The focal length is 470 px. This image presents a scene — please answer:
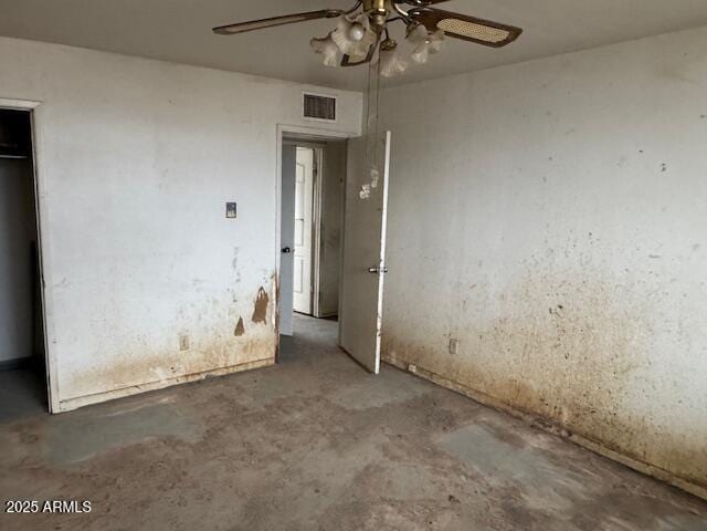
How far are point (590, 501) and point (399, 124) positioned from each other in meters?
2.87

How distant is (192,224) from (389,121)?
5.87ft

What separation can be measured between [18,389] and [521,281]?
3590 millimetres

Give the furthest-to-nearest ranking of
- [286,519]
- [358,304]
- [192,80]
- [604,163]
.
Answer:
[358,304], [192,80], [604,163], [286,519]

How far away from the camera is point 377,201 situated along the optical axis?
3643 mm

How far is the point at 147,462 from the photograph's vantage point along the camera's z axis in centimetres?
250

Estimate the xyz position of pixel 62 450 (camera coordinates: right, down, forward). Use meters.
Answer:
(-1.61, 1.03, 2.59)

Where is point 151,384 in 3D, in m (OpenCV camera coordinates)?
(-1.47, 0.86, 3.40)

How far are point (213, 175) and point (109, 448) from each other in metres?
1.93

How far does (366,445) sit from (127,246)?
6.73ft

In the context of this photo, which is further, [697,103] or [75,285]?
[75,285]

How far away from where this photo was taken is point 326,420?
303 centimetres

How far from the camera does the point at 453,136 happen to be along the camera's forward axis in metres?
3.41

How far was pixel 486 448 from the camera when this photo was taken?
2752 millimetres

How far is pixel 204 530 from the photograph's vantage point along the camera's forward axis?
202 cm

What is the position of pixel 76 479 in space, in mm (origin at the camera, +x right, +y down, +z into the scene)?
(-1386, 1070, 2342)

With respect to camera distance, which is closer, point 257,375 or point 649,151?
point 649,151

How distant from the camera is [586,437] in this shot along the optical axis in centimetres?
279

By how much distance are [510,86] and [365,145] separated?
1262 mm

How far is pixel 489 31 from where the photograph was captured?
1.57 m

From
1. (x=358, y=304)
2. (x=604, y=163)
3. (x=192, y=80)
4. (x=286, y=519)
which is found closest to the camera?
(x=286, y=519)

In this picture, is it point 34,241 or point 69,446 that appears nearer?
point 69,446

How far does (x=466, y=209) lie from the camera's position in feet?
11.0
